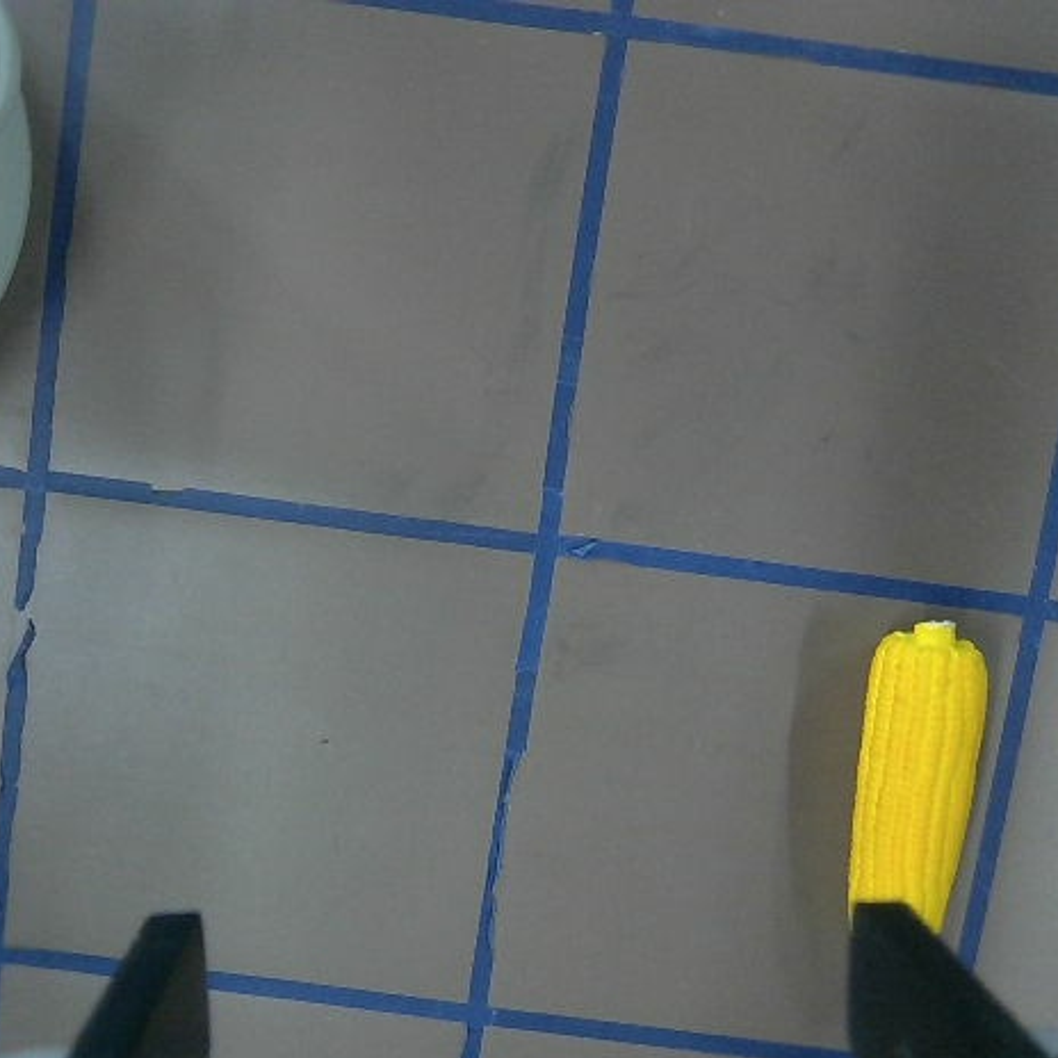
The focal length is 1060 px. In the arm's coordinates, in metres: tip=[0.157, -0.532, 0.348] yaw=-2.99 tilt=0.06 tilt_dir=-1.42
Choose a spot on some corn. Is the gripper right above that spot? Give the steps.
Corn: at (926, 678)
Where the gripper would land: (474, 642)
Gap right in the picture ~ 0.197 m
Gap up in the picture ~ -0.015 m
Picture right, in the arm's axes = (cos(yaw), sin(yaw)) = (cos(-2.99), sin(-2.99)) = (-0.989, -0.151)
Picture up, in the arm's axes = (-sin(yaw), cos(yaw)) = (0.151, -0.989)
Move = gap right * picture right + gap up * picture up = 0.197 * (-0.989, -0.151) + (-0.015) * (0.151, -0.989) = (-0.197, -0.015) m
Goal = tip + move = (0.157, -0.532) + (-0.197, -0.015) = (-0.040, -0.547) m
Distance to move = sqrt((-0.197)**2 + (-0.015)**2) = 0.198 m
Lined up (within 0.02 m)? 0.198 >= 0.02, so no
